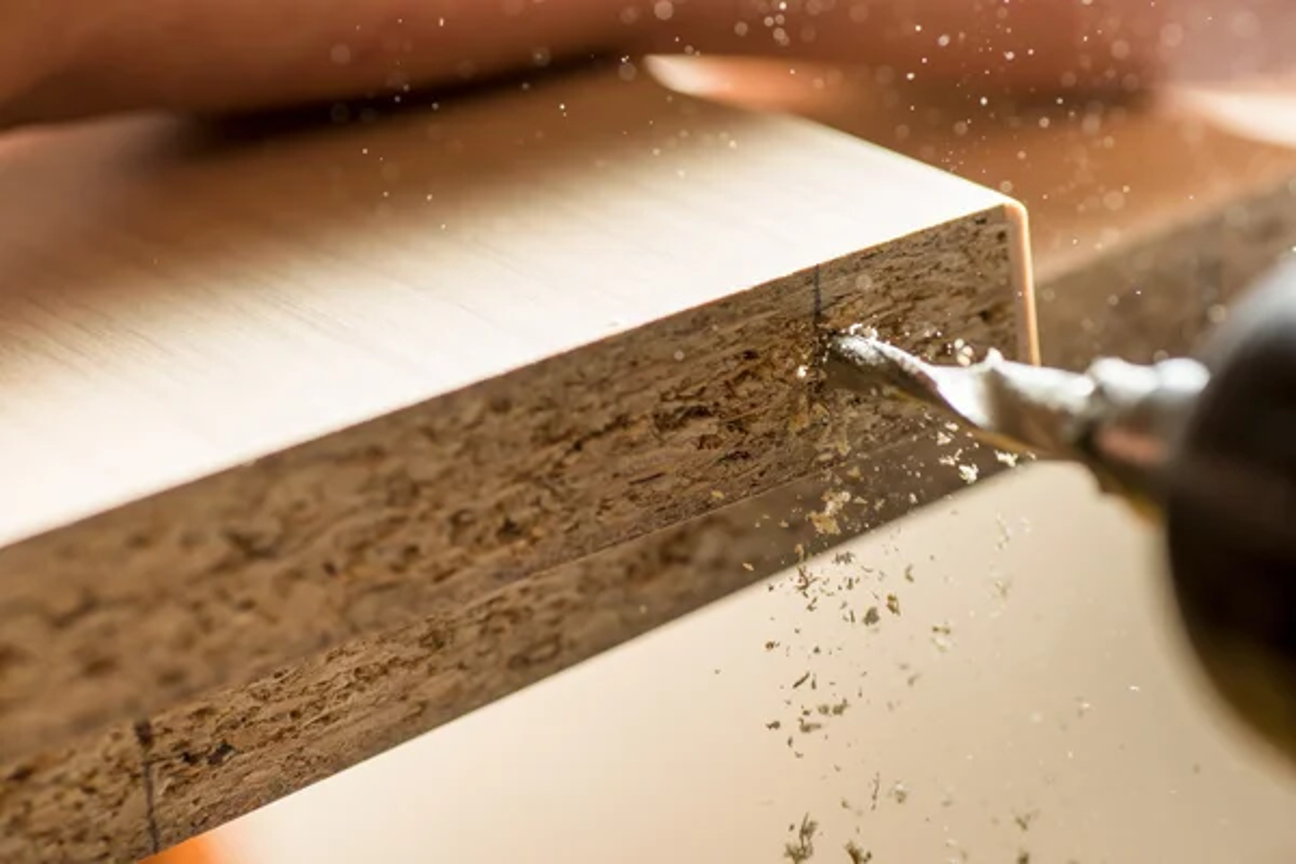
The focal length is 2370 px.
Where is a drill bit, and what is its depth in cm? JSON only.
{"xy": [1042, 407], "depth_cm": 20.5}
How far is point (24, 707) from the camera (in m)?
0.203
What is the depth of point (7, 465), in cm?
21.1
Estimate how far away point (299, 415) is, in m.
0.215
